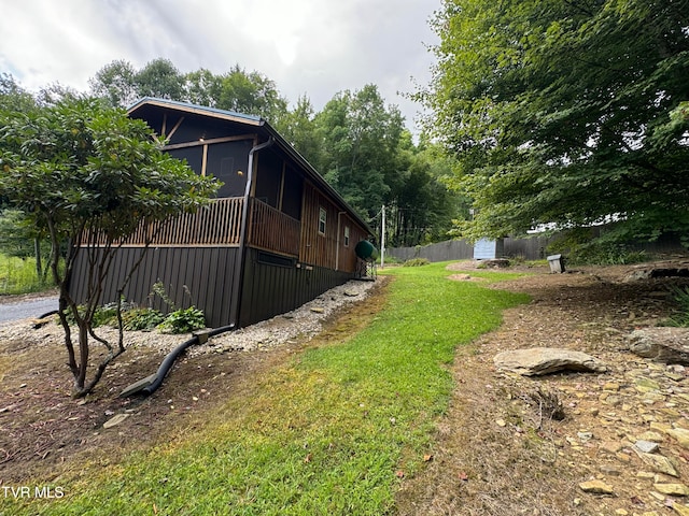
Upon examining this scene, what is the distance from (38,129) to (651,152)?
26.3 feet

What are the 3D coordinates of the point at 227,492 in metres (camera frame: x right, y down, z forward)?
(-0.81, 1.62, 1.90)

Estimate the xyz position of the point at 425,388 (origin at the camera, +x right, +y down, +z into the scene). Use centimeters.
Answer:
(92, 147, 310)

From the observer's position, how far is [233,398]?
10.5 ft

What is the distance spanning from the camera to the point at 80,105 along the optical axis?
299 cm

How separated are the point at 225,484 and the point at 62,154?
3.47 metres

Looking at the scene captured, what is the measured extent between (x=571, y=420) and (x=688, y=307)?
3.71 meters

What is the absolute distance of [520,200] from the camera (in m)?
6.04

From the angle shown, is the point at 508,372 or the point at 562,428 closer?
the point at 562,428

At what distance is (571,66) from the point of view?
474cm

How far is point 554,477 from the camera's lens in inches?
74.0

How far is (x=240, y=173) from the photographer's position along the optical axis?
695 centimetres

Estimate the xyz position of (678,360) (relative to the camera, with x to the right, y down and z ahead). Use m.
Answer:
(3.69, 1.13, 3.04)

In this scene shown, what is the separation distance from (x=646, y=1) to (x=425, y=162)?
22639mm

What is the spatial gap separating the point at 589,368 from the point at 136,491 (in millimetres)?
4462

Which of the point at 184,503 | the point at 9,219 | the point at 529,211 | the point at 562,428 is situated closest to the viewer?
the point at 184,503

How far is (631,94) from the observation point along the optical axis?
14.1ft

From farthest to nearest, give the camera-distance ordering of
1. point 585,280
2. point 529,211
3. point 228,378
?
point 585,280 → point 529,211 → point 228,378

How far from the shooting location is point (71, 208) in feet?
9.10

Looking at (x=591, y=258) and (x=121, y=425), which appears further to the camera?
(x=591, y=258)

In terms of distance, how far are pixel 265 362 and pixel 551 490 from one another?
3.58 metres

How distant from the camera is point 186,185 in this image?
375 cm

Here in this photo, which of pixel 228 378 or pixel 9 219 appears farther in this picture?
pixel 9 219
